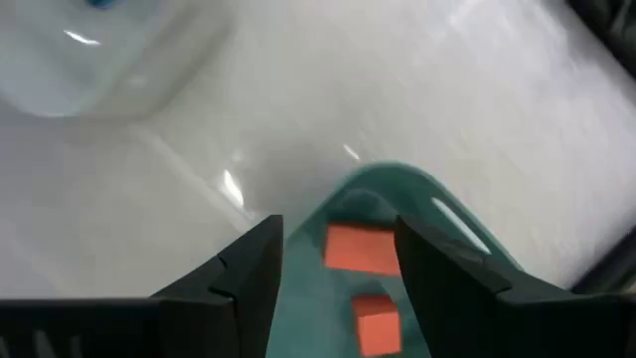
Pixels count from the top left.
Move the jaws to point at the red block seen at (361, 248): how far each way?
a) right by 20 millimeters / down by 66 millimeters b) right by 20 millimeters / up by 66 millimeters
a
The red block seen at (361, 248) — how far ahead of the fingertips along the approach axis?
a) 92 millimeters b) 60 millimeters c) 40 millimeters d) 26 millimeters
a
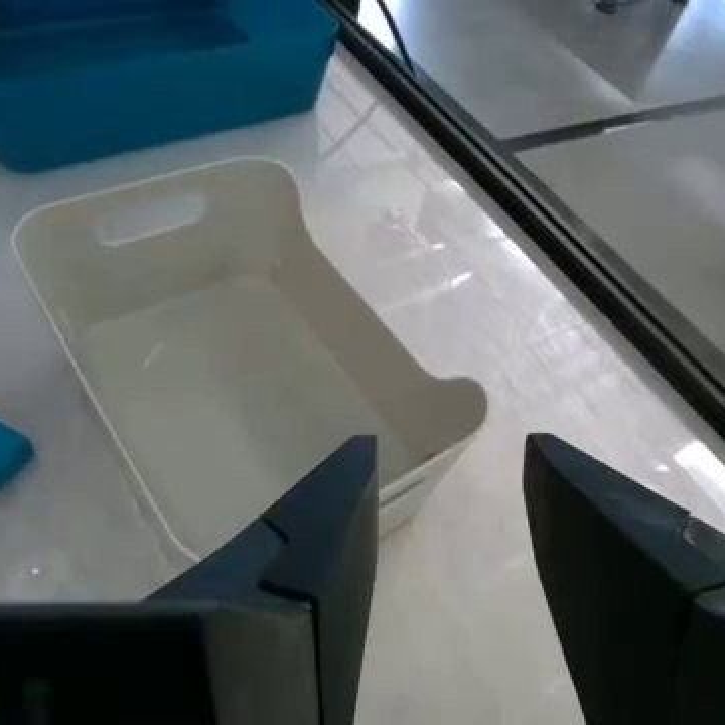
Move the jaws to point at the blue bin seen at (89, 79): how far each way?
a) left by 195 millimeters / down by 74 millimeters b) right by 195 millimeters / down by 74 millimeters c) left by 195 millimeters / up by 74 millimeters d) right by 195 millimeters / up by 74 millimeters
c
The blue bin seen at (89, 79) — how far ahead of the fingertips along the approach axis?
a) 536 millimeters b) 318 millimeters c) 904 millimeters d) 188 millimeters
b
